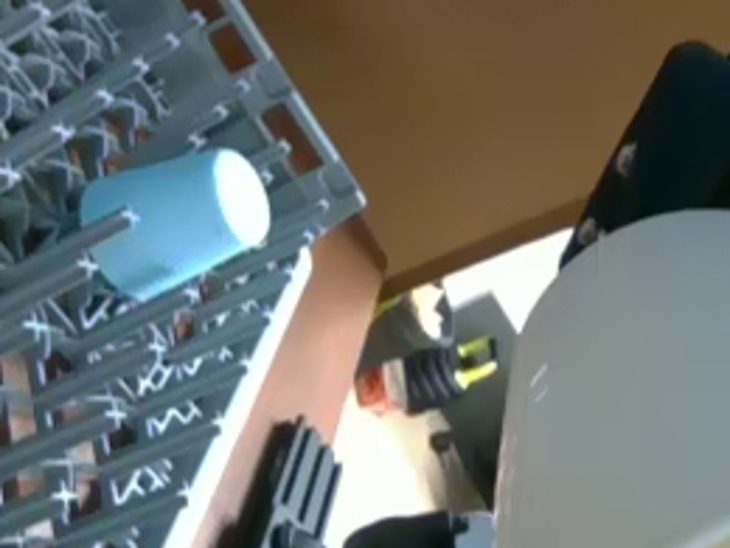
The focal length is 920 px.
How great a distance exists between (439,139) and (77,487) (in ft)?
1.643

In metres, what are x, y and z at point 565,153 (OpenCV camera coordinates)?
(0.196, -0.117, 0.870)

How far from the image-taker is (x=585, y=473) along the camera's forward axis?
8.3cm

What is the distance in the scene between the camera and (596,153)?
861 millimetres

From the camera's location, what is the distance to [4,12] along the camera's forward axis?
583mm

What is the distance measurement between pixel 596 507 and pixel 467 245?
889 mm

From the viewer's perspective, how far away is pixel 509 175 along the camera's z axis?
2.956ft

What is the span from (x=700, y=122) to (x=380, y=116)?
724mm

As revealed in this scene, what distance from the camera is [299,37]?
85.3cm

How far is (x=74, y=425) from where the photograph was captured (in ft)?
1.583

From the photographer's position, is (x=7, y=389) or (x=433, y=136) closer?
(x=7, y=389)

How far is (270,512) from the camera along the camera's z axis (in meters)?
0.624

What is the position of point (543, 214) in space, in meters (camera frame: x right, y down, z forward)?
(0.184, -0.060, 0.921)

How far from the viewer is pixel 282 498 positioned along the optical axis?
2.110 feet

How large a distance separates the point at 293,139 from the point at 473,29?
185 mm

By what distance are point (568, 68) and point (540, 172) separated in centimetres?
11.8

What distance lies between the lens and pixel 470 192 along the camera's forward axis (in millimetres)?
927

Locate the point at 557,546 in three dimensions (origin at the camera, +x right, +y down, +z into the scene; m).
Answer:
(0.017, 0.024, 0.078)

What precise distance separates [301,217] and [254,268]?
64 millimetres
